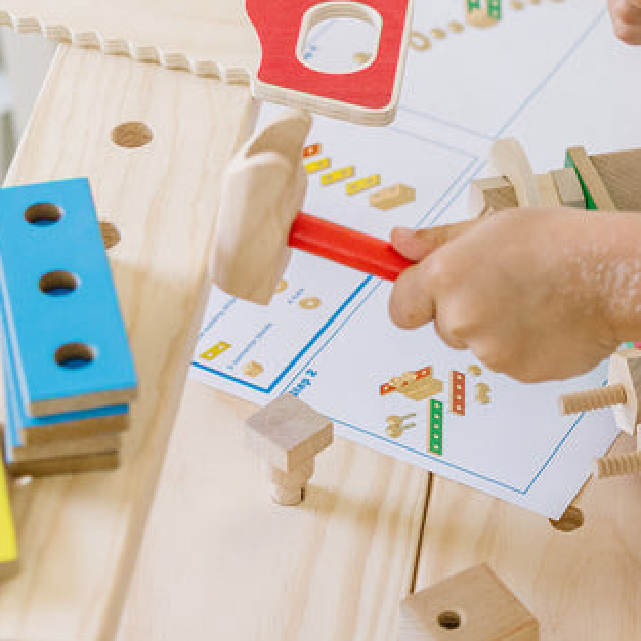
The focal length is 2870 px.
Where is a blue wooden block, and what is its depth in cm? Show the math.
Pixel: (58, 297)
Opposite edges: (31, 185), (82, 408)
Span in pixels = sqrt((82 - 31)^2 + (408 - 185)^2) = 229 px
Actual span: about 8.7 cm
Depth = focal length * actual span / span in pixels = 2870 * 8.7 / 229 = 109.0 cm
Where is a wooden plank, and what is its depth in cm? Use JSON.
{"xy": [132, 189], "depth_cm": 119.3}
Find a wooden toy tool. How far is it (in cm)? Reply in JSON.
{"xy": [193, 19], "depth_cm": 126.8}
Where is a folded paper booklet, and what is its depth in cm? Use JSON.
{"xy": [445, 134], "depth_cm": 144.0}
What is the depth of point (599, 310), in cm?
110.8
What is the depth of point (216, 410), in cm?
130.3
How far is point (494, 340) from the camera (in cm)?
111.5
